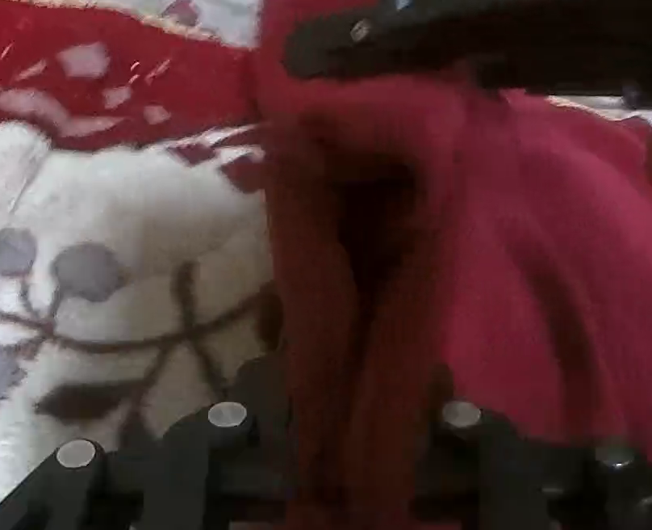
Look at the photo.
How much extra distance from the camera does the surface at (151, 110) have compared with the surface at (161, 479) (centimeters)?
Approximately 15.9 centimetres.

How much extra distance from the camera does the surface at (181, 51) have compared with the surface at (235, 453) (centimeters)?
Approximately 18.8 centimetres.

How much extra distance from the camera does the surface at (14, 398) have compared with the surface at (264, 408) (centimeters)?
Approximately 3.9 centimetres.

From the surface at (181, 51), how far is the surface at (161, 479) (centimeters)?
Roughly 26.4 centimetres.

Please report the distance between the lens and the surface at (185, 518). (Unit: centimeters)
Maybe 6.2 centimetres.

